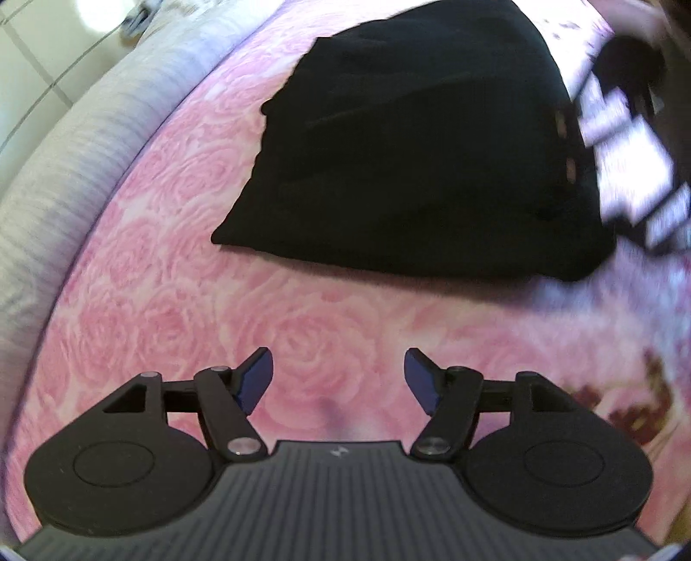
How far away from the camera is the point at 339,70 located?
12.78 inches

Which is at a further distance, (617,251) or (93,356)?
(93,356)

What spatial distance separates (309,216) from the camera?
0.266m

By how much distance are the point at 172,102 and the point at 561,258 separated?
68.5cm

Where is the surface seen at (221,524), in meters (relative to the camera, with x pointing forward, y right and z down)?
(0.039, -0.020, 0.039)

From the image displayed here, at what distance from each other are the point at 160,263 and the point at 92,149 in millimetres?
342

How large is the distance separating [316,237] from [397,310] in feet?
0.289

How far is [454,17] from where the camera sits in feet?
1.085

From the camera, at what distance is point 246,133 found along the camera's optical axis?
38.7 centimetres

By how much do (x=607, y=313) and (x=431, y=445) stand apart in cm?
20.7

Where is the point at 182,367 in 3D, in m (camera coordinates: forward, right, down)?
(0.263, -0.147, 0.077)

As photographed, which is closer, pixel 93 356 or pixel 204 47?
pixel 93 356

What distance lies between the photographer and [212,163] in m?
0.382

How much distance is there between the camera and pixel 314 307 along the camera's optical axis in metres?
0.246

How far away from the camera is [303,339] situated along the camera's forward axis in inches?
9.36

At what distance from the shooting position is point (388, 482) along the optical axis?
5.1 cm

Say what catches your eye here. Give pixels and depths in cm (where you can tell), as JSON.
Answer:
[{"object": "pink rose-print bedspread", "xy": [172, 267], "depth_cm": 32.0}, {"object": "black folded garment", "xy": [414, 163]}]

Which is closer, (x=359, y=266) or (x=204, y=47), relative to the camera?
(x=359, y=266)
